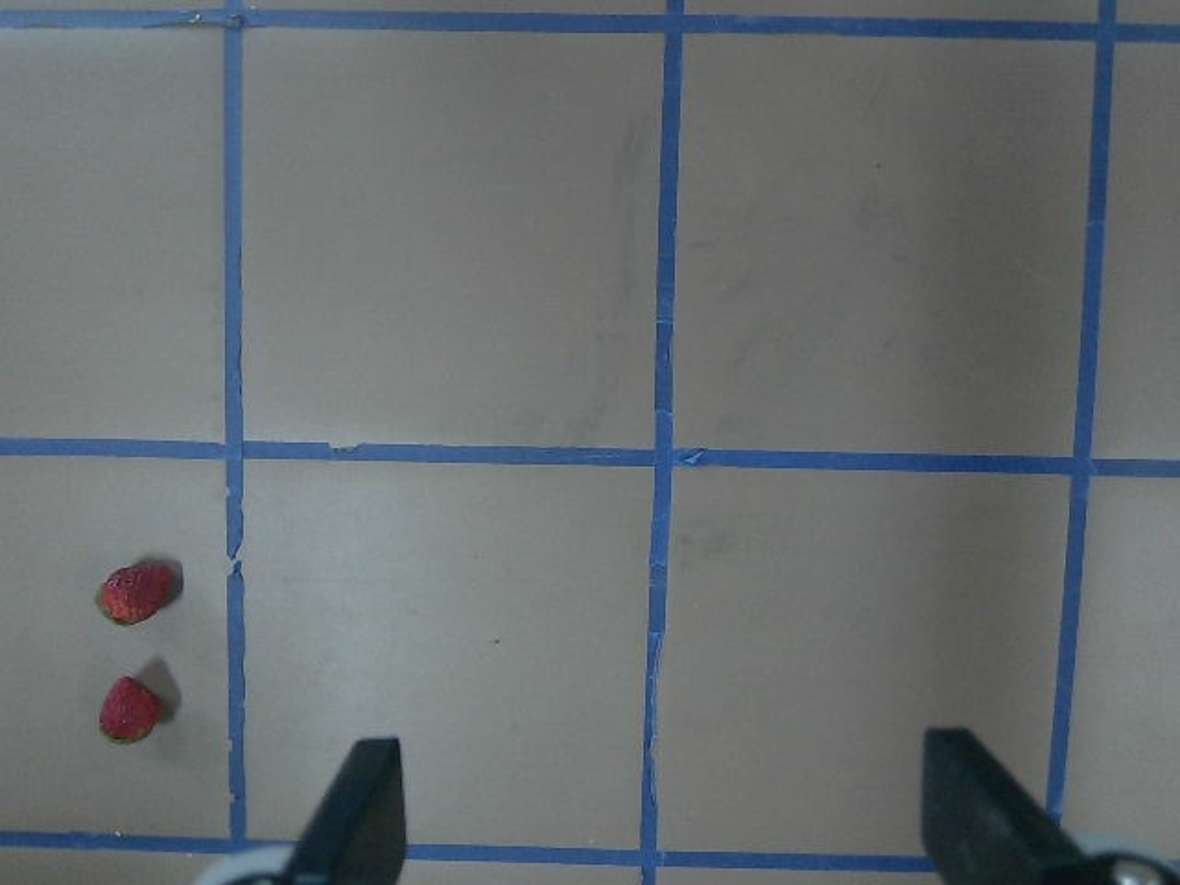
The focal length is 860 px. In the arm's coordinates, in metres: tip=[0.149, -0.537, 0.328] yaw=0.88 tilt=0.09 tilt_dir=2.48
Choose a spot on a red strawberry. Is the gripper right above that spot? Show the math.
Red strawberry: at (129, 718)
Spot straight below the gripper: (622, 536)
Error right in the image ≈ -0.274 m
Error up in the image ≈ -0.090 m
Image right, in the arm's axes = (cos(yaw), sin(yaw)) = (cos(0.88), sin(0.88)) = (0.637, 0.771)
Image up, in the arm's axes = (-sin(yaw), cos(yaw)) = (-0.771, 0.637)
Move = error right * image right + error up * image up = -0.274 * (0.637, 0.771) + (-0.090) * (-0.771, 0.637) = (-0.105, -0.269) m
Target = tip + move = (0.149, -0.537) + (-0.105, -0.269) = (0.044, -0.806) m
Length of the move = sqrt((-0.105)^2 + (-0.269)^2) = 0.289 m
Lined up (within 0.02 m)? 0.289 >= 0.02, so no
